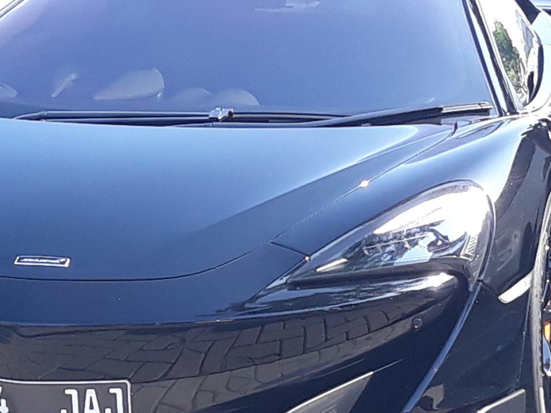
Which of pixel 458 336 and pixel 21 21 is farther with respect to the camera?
pixel 21 21

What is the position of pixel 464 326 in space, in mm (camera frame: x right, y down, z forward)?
(433, 276, 3923)

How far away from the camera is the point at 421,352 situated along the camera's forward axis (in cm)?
387

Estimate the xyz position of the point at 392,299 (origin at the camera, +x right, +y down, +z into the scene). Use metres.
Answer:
(0.26, 0.21, 3.81)

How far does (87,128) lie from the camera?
4.45 meters

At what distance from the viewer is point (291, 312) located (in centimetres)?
376

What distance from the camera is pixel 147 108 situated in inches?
183

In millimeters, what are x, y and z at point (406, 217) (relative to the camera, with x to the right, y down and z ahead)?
(301, 25, 3942)

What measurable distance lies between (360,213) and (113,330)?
64 centimetres

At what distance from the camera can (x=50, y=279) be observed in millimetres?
3783

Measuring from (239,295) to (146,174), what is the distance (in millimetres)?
509

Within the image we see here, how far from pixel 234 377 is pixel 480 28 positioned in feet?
5.32

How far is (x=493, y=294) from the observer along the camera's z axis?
13.1ft

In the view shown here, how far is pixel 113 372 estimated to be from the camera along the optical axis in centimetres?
375

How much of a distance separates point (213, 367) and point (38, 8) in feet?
6.06

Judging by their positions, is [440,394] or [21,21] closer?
[440,394]

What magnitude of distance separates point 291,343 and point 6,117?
1260mm

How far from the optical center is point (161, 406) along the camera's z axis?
149 inches

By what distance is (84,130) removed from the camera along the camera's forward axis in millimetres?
4437

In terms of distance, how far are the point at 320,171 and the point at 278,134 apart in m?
0.31
